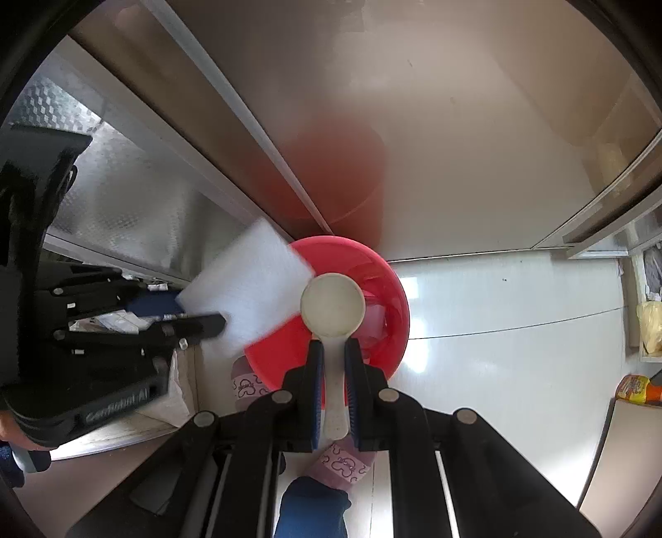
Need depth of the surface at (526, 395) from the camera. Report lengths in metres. Roughly 0.377 m
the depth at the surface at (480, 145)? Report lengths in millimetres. Roughly 143 mm
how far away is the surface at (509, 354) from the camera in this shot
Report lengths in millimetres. Roughly 407 mm
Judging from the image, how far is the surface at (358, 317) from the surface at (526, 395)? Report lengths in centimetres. Roughly 52.3 cm
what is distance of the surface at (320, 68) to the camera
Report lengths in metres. Roughly 0.090 m
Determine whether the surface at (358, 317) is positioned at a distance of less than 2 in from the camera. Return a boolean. False
